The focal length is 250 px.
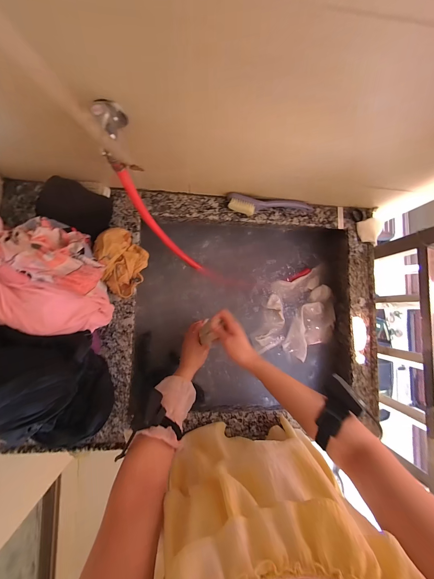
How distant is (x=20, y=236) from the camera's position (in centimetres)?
38.9

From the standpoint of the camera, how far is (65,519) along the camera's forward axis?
112.6 cm

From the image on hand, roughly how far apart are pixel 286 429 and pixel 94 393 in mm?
410

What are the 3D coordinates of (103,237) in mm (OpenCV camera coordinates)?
(-236, -108, 512)

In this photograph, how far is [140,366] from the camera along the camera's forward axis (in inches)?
26.23

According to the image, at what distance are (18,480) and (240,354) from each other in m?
0.935

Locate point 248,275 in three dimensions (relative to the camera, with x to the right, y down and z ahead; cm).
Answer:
(9.4, -4.0, 73.0)

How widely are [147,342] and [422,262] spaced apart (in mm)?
688

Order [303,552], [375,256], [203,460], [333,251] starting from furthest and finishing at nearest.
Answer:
1. [333,251]
2. [375,256]
3. [203,460]
4. [303,552]

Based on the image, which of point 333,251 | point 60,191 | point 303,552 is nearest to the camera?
point 303,552

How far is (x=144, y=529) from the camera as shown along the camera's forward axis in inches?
11.27

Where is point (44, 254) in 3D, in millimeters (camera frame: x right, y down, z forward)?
(-262, -54, 376)

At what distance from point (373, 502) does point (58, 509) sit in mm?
1482

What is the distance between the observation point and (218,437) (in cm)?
49.5

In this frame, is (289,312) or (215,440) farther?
(289,312)

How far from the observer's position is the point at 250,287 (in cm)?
73.4

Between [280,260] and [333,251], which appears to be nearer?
[280,260]

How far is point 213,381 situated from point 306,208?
0.535 meters

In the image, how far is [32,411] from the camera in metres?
0.364

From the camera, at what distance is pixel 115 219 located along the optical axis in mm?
594

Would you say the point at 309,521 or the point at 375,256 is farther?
the point at 375,256

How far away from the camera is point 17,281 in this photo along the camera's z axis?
394 mm

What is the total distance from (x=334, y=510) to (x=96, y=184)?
69.0cm
